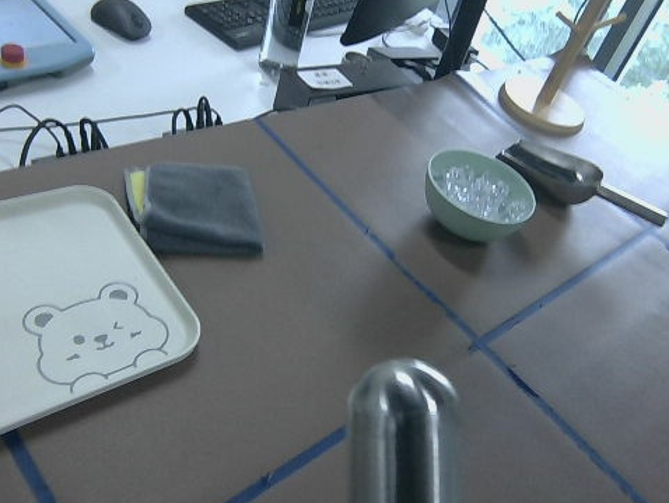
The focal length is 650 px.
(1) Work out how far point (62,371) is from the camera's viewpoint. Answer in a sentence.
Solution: The photo places point (62,371) at a depth of 19.9in.
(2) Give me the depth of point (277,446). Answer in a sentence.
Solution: From the viewpoint of this photo, point (277,446) is 20.0in away.
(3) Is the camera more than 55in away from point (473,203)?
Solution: no
